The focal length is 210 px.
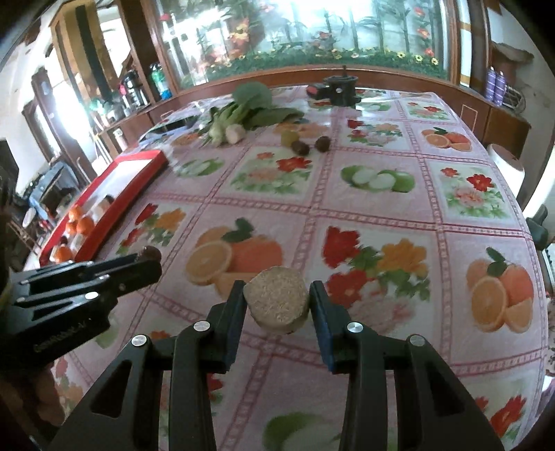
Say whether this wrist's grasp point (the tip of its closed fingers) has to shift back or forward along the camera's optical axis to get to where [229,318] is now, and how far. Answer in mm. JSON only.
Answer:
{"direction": "back", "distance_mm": 46}

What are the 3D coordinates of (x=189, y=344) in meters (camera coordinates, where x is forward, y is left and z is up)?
(0.064, 0.031, -0.040)

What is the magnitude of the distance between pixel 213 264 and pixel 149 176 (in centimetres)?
21.8

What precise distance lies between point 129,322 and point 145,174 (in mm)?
226

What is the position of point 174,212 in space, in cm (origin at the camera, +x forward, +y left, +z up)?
(23.5, 12.1, 2.2)

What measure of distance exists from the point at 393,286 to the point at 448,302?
1.90 inches

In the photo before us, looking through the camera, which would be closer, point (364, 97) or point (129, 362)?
point (129, 362)

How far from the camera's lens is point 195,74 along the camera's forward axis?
1.08 meters

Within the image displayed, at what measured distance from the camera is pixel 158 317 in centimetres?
15.2

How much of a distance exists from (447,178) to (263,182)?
220 millimetres

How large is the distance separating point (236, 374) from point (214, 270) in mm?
89

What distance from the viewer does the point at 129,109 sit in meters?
1.23

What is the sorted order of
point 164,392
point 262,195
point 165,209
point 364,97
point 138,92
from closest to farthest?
point 164,392, point 262,195, point 165,209, point 364,97, point 138,92

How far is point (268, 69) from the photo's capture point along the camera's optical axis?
985 millimetres

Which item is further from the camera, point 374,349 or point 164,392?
point 164,392

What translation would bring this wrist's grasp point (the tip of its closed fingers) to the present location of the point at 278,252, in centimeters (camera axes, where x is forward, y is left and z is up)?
(4.5, -0.1, 1.9)

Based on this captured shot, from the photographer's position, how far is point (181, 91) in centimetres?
117.3

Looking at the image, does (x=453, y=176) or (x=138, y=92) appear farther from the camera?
(x=138, y=92)

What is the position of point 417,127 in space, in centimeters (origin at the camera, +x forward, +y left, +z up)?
(26.2, -23.3, 17.0)

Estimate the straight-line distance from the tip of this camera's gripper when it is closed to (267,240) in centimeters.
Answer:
6.3

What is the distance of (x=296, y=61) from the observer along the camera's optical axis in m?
0.92

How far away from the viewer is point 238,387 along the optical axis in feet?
0.37

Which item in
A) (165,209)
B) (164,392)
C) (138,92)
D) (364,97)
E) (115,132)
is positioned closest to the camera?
(164,392)

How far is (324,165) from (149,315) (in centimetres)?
24.4

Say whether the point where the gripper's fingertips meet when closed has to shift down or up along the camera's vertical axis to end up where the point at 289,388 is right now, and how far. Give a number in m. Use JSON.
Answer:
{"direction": "down", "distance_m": 0.062}

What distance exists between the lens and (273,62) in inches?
37.74

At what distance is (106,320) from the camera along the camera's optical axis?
2.98 inches
